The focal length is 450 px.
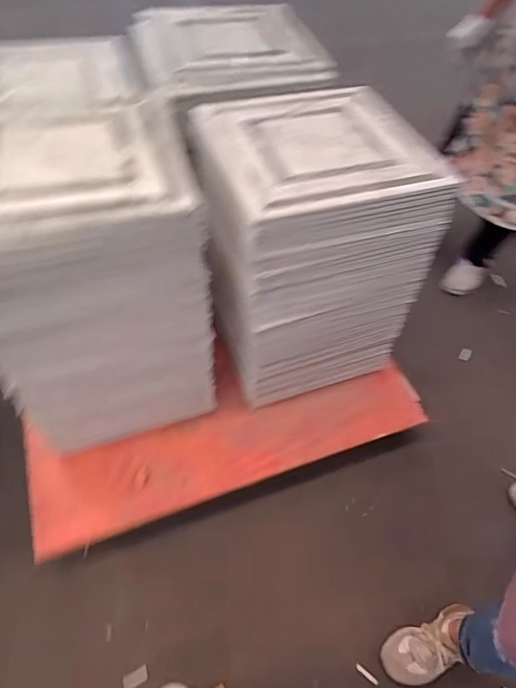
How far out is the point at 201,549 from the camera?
45.54 inches

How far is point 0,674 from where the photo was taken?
102.1cm

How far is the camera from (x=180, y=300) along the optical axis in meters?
0.86

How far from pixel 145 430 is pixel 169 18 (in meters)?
1.06

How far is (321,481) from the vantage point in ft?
4.08

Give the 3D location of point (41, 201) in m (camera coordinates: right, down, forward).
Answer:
(-0.331, -0.218, 0.694)

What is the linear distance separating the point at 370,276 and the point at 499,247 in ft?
3.15

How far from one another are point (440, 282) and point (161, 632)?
1370 mm

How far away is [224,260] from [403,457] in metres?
0.73

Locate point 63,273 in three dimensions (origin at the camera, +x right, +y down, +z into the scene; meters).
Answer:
(-0.309, -0.111, 0.720)

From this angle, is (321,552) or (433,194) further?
(321,552)

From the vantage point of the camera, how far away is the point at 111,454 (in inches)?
44.23

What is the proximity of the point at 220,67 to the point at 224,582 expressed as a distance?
4.063ft

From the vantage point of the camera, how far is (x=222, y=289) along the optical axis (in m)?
1.09

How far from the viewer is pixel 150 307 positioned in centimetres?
84.2

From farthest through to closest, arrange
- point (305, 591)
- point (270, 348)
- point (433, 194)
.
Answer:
point (305, 591)
point (270, 348)
point (433, 194)

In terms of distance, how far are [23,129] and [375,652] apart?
1352 mm

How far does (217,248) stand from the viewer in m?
1.02

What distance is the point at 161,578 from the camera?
1101 mm

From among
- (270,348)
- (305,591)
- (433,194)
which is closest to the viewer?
(433,194)

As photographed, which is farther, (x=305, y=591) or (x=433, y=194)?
(x=305, y=591)

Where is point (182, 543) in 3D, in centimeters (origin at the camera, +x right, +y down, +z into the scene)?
(-19.2, 50.6, 114.9)
